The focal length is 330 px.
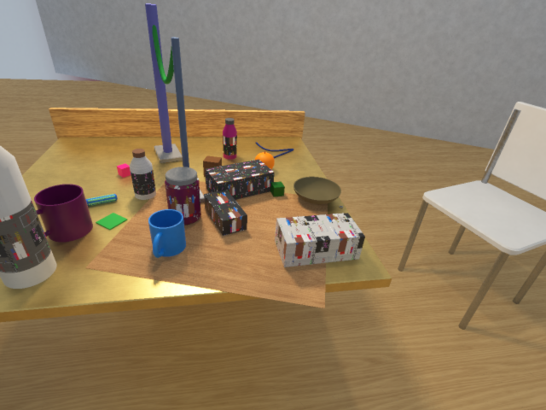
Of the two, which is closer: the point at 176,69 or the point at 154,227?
the point at 154,227

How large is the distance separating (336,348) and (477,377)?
1.747 ft

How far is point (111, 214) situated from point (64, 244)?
0.128m

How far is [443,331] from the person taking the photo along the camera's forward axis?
1400 millimetres

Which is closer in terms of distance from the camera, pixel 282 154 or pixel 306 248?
pixel 306 248

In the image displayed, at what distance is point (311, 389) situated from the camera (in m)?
1.157

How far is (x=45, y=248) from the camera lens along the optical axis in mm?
613

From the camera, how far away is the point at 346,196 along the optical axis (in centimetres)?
232.0

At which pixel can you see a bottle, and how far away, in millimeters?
(229, 139), 1093 millimeters

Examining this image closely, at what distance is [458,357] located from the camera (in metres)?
1.301

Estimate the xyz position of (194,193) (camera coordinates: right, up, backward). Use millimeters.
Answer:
(-184, 27, -759)

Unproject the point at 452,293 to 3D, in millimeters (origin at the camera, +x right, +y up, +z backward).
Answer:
(880, -433, -1594)

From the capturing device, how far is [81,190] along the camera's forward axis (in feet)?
2.402

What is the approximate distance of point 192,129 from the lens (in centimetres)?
126.9

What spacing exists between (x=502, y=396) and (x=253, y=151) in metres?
1.267

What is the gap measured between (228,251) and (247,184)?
0.242 metres

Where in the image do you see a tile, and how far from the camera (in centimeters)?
(111, 221), 78.5 centimeters

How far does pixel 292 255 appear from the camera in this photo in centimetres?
68.0

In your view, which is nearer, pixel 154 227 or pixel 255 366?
pixel 154 227

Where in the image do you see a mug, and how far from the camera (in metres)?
(64,215), 0.687 metres
